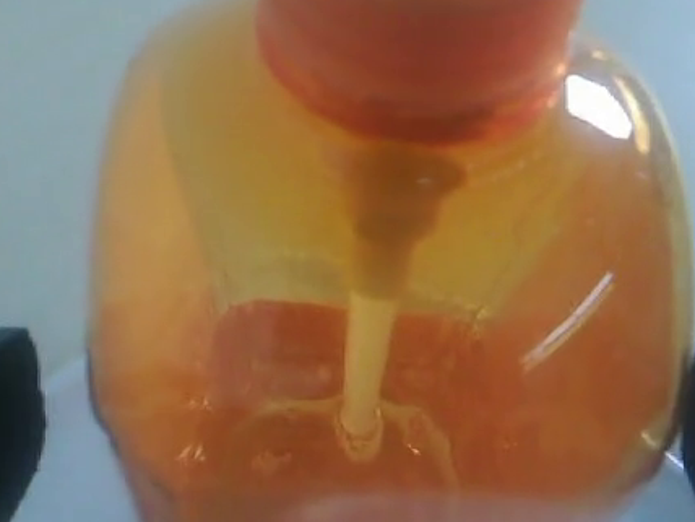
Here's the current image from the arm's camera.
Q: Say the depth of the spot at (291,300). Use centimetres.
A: I'd say 32.9 centimetres.
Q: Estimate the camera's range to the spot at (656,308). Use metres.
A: The depth is 0.333 metres.
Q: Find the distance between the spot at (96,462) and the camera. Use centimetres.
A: Roughly 28.7 centimetres.
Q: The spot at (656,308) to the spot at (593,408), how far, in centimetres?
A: Close to 5.9 centimetres.
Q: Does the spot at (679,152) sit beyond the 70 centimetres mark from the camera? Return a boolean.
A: false
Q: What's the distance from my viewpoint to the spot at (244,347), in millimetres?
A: 315 millimetres or so.
